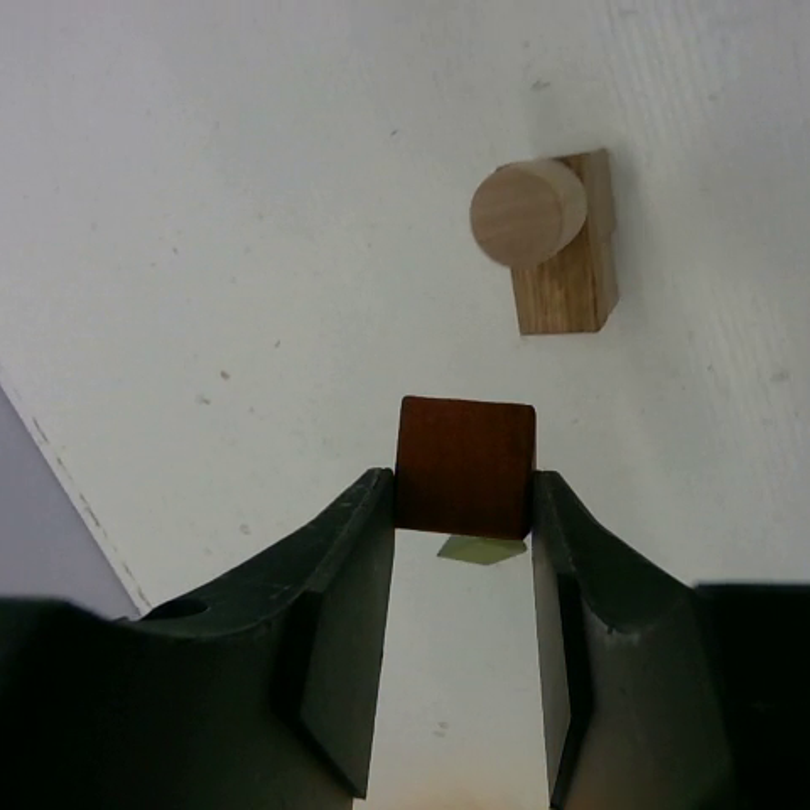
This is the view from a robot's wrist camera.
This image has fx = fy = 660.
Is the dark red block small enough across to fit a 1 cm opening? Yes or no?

No

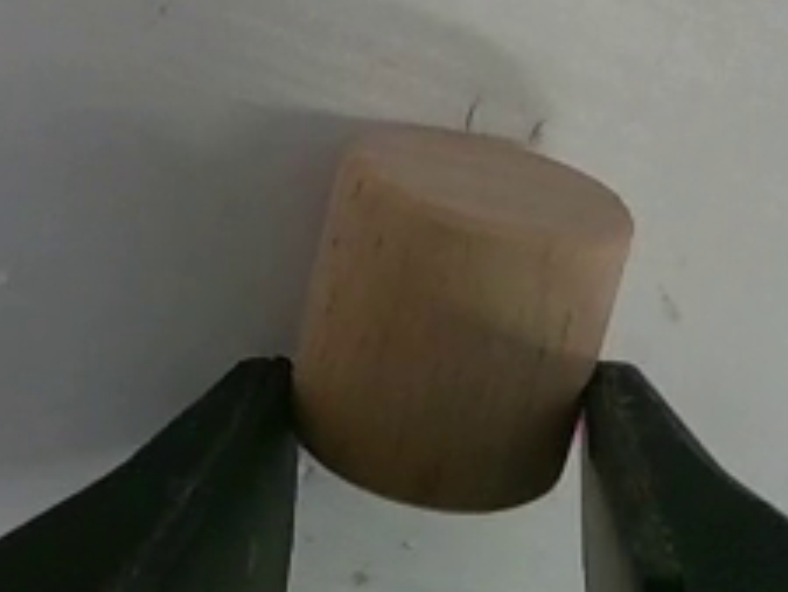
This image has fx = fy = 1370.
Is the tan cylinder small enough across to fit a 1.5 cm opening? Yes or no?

No

